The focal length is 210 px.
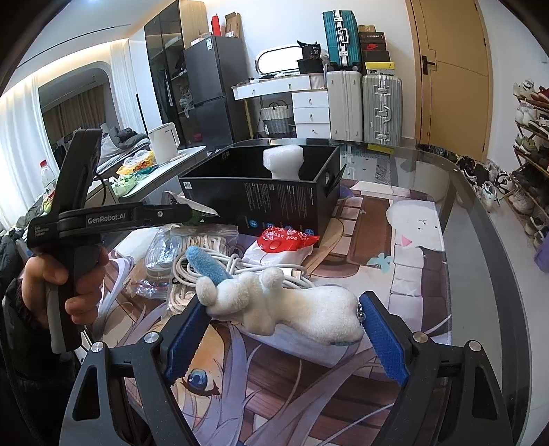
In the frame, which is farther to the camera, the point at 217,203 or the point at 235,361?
the point at 217,203

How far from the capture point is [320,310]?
0.320 feet

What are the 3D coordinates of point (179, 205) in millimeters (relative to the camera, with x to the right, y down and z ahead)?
(-97, -19, 203)

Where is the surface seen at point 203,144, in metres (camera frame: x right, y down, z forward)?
(-0.924, -1.036, 2.543)

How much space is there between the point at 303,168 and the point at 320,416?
287 millimetres

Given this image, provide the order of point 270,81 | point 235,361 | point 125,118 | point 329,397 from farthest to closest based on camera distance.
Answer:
point 125,118, point 270,81, point 235,361, point 329,397

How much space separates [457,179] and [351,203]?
0.986 ft

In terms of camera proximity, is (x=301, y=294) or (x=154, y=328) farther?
(x=154, y=328)

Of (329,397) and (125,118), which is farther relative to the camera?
(125,118)

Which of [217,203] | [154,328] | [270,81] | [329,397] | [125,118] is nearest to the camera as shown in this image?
[329,397]

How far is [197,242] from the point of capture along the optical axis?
209 millimetres

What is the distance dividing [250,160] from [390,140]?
5.739ft

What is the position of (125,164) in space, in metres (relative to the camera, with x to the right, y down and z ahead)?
(-0.990, -0.404, 1.127)

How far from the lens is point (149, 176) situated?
962 millimetres

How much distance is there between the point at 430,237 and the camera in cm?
20.1

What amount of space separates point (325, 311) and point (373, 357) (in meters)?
0.071

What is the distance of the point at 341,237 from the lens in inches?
8.94

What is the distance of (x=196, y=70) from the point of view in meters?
1.902

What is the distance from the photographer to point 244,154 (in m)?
0.326

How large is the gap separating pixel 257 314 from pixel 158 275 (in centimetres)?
15.7

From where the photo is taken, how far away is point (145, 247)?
0.886 feet

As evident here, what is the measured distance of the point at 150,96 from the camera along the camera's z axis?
2384 millimetres

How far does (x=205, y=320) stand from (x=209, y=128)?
105.10 inches
